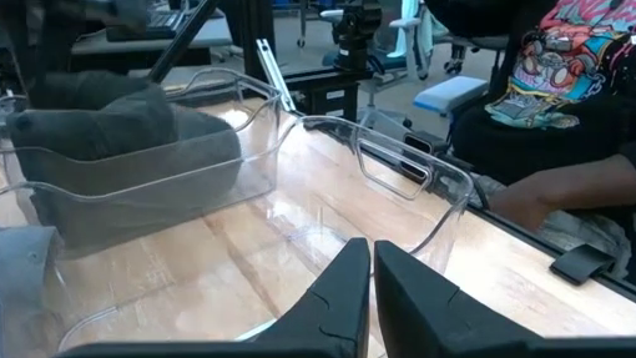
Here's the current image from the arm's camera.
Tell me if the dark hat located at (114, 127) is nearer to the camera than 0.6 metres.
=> Yes
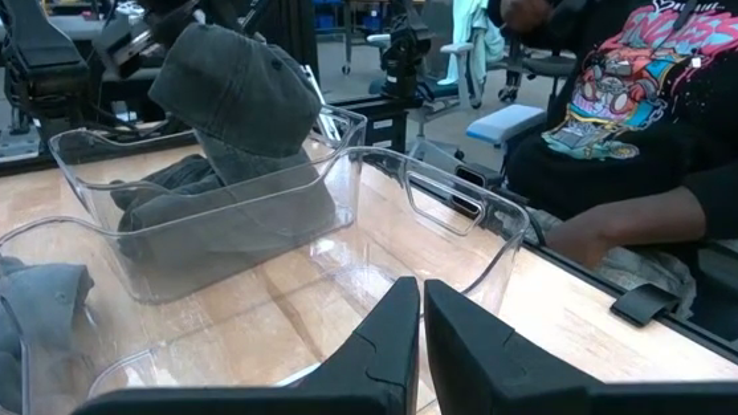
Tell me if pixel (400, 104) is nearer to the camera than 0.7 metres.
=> No
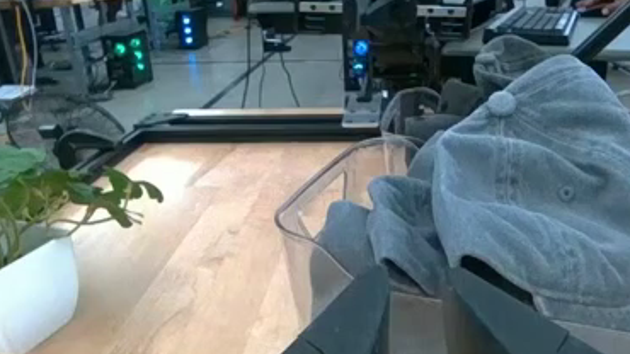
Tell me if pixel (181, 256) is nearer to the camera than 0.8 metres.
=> Yes
